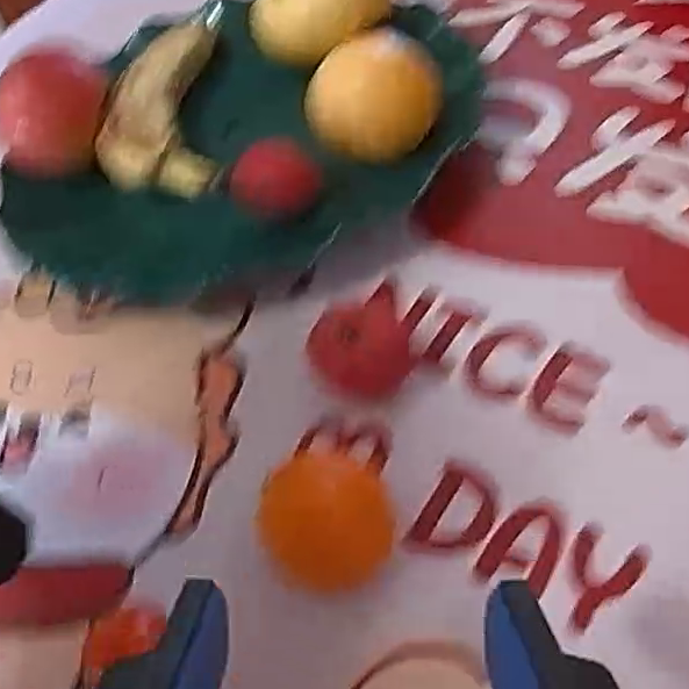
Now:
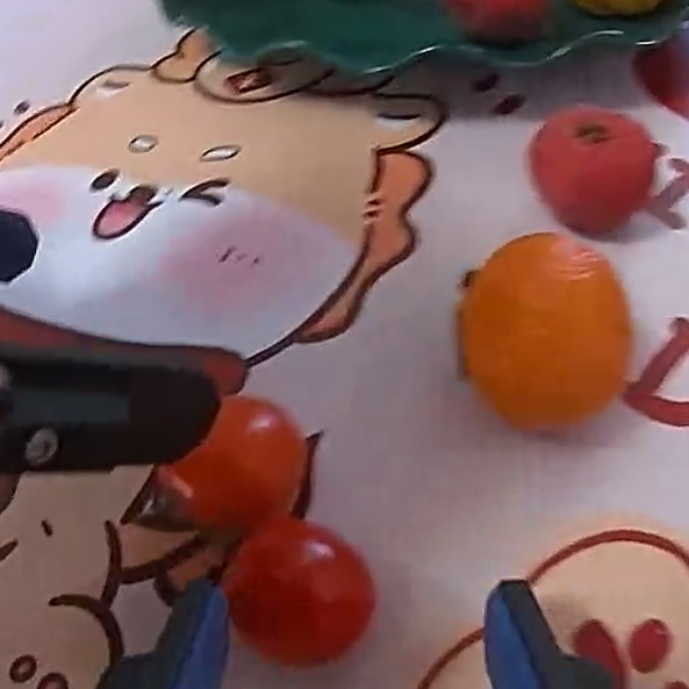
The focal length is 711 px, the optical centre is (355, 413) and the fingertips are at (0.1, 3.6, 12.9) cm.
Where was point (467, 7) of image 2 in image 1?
[249, 205]
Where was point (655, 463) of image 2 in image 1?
[433, 590]
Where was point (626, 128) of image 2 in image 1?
[377, 317]
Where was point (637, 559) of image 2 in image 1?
[423, 671]
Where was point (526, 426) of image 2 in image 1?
[329, 586]
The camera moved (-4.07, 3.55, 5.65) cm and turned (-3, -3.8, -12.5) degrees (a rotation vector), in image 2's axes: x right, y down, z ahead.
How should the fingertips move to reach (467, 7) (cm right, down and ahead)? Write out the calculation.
Same point in image 1: (249, 205)
Lens distortion: too large to triangulate
Depth ≈ 21.1 cm
Right of the camera ≈ 3.8 cm
Down from the camera ≈ -13.8 cm
Offset = (right, down, depth) − fingertips = (3.8, -13.8, 21.1) − (0.1, 3.6, 12.9) = (3.7, -17.4, 8.2) cm
Between the fingers? no
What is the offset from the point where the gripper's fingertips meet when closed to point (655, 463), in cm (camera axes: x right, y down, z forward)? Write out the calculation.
Same point in image 1: (433, 590)
Lens distortion: too large to triangulate
Depth ≈ 14.9 cm
Right of the camera ≈ 6.7 cm
Down from the camera ≈ 1.1 cm
Offset = (right, down, depth) − fingertips = (6.7, 1.1, 14.9) − (0.1, 3.6, 12.9) = (6.6, -2.5, 2.0) cm
Between the fingers? no
